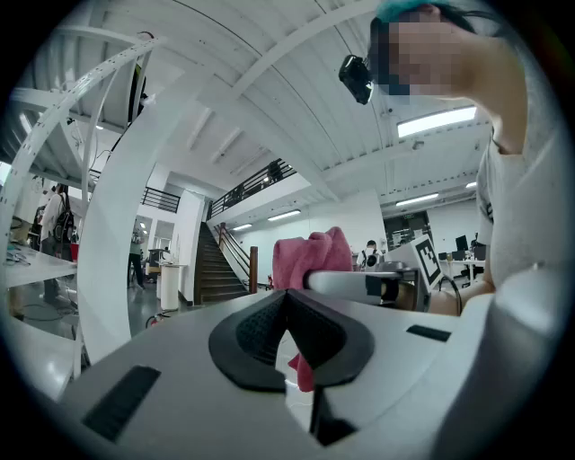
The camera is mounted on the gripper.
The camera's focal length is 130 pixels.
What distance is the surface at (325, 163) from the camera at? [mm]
2301 mm
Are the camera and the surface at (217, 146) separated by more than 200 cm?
Yes
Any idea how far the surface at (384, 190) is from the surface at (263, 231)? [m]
4.161 m
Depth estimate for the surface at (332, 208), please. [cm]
352.4 cm
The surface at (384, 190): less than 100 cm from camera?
No
